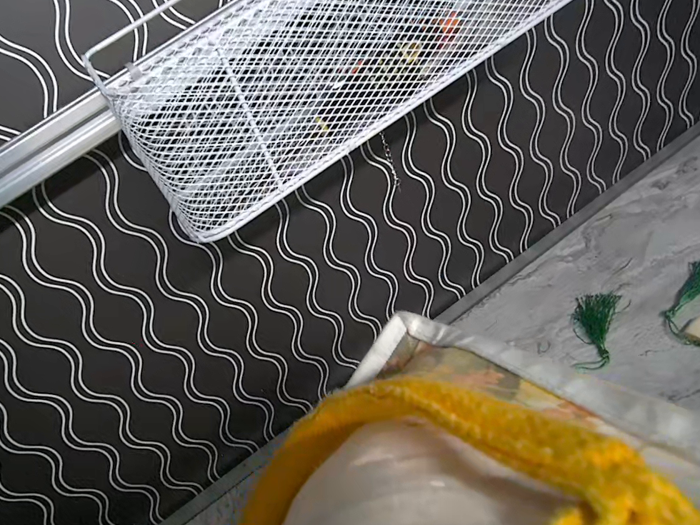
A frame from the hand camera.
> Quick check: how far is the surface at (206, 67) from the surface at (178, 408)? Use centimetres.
Somewhere around 35.0 cm.
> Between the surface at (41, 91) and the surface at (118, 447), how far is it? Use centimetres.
They're about 33.3 cm apart.
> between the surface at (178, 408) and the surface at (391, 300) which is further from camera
The surface at (391, 300) sits farther back.
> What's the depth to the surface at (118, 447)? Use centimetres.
It's 47.4 cm away.
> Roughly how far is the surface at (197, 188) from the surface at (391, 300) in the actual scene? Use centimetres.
Somewhere around 32.6 cm.
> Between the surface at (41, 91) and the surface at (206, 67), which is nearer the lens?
The surface at (206, 67) is closer to the camera.
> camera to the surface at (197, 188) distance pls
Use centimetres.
Estimated at 29.7 cm.
